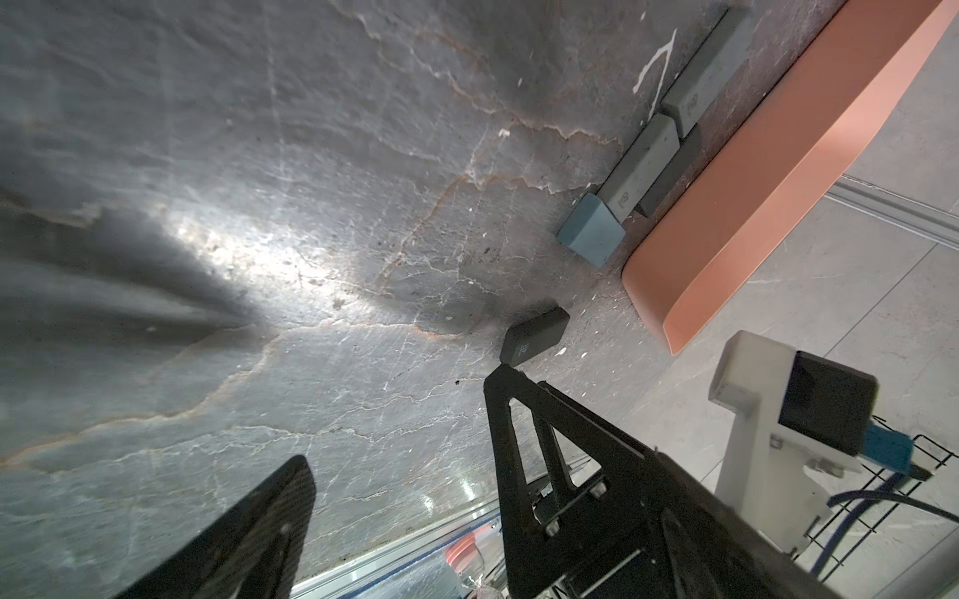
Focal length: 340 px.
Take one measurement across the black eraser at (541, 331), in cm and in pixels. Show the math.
True size ≈ 5.0 cm
Endpoints: (500, 354), (569, 316)
Size in pixels = √((569 − 500)² + (354 − 316)²) = 79 px
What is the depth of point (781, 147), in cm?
20.0
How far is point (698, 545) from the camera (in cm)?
7.2
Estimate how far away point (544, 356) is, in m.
0.25
